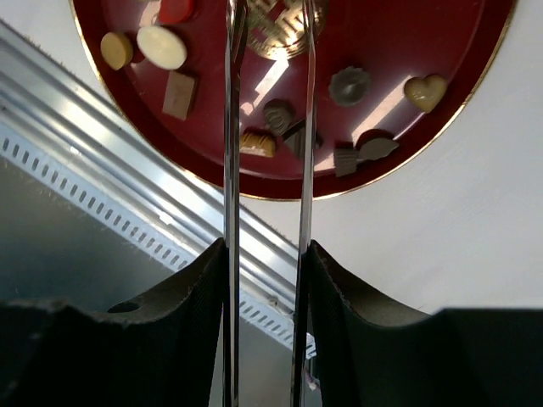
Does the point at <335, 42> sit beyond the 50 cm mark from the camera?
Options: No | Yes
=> No
